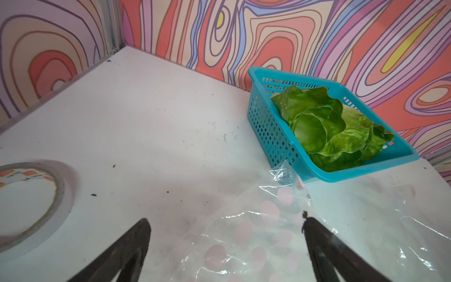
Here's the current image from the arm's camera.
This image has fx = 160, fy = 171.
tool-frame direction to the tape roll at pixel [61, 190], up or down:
down
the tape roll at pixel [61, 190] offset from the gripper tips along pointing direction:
7.2 cm
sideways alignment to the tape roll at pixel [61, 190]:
left by 18.7 cm
